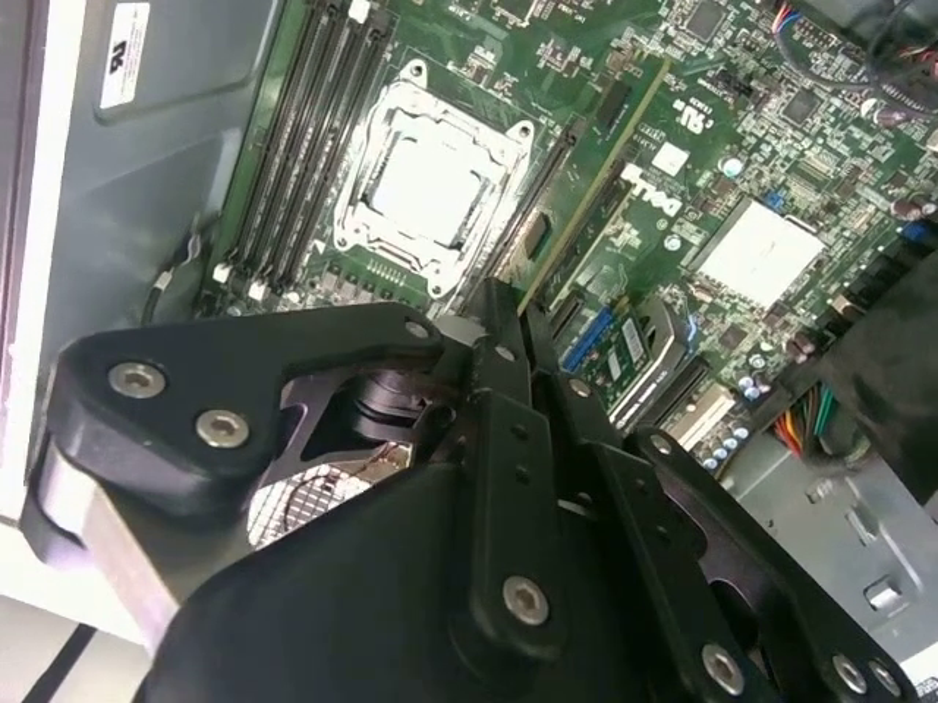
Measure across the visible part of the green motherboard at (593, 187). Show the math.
True size ≈ 30.6 cm
Opposite edges: (261, 87), (860, 269)
Size in pixels = √((860 - 261)² + (269 - 87)²) = 626 px
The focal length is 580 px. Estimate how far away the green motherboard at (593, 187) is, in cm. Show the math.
Distance = focal length × true size / size in pixels = 580 × 30.6 / 626 = 28.4 cm
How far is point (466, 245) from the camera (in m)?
0.298
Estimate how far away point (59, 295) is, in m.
0.197
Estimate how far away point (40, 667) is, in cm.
156.0
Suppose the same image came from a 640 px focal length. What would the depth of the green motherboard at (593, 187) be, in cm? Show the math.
Distance = focal length × true size / size in pixels = 640 × 30.6 / 626 = 31.3 cm
